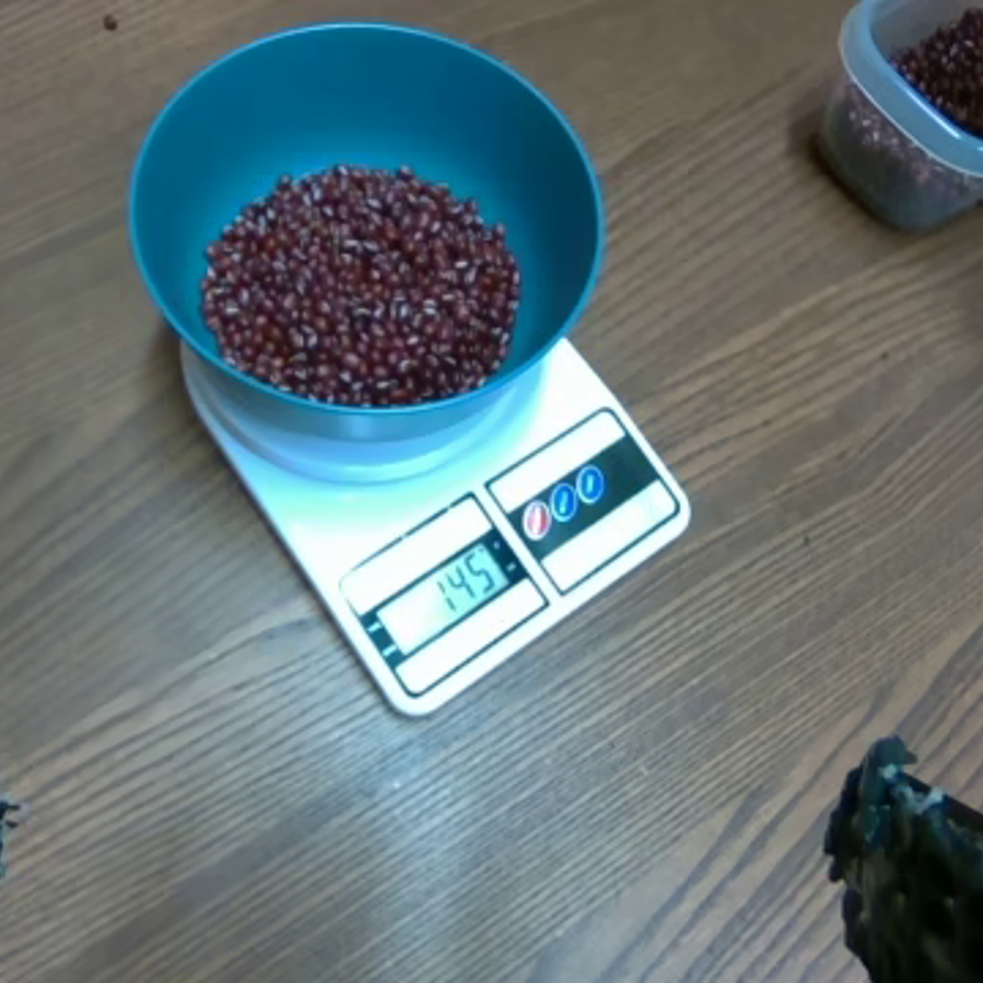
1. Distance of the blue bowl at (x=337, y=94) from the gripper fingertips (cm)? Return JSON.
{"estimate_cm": 32.8}
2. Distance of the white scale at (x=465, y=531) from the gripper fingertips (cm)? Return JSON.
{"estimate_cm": 26.2}
